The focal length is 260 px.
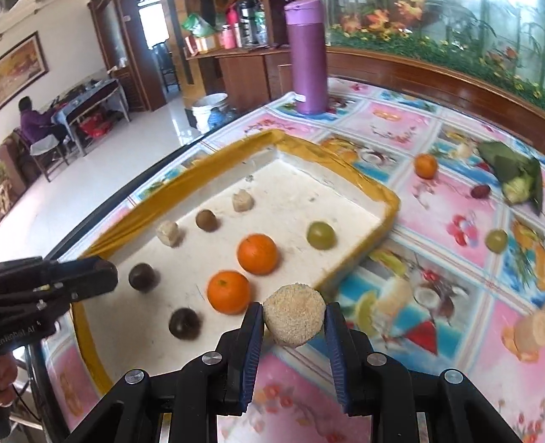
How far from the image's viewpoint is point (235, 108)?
1.693 metres

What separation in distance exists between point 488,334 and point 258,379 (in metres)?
0.192

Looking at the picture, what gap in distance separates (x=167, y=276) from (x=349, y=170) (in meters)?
0.209

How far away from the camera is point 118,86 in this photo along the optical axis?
8.959 feet

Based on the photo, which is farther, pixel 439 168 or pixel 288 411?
pixel 439 168

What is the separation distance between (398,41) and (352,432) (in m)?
1.364

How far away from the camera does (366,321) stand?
179 millimetres

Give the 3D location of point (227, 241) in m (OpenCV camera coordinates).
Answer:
(-0.045, 0.019, 0.256)

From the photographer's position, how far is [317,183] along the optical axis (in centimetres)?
29.0

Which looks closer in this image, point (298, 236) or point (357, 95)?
point (298, 236)

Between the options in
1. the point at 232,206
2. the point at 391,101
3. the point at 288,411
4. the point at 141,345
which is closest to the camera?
the point at 288,411

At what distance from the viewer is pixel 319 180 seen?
0.288 m

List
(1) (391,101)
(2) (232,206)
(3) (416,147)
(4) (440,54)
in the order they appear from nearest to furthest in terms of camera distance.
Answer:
(2) (232,206) → (3) (416,147) → (1) (391,101) → (4) (440,54)

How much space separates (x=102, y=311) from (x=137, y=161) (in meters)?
2.348

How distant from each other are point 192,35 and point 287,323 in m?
2.125

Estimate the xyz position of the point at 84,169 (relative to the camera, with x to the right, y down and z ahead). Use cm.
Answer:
(-220.1, -64.7, 241.2)

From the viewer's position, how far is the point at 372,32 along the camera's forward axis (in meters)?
0.943

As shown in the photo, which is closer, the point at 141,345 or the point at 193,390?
the point at 193,390

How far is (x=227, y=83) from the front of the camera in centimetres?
157.7

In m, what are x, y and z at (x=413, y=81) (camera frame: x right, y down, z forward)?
(0.622, -0.657, 0.933)

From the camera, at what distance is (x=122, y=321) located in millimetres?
206

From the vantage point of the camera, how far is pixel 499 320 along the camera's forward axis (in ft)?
0.485

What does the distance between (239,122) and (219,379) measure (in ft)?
1.432
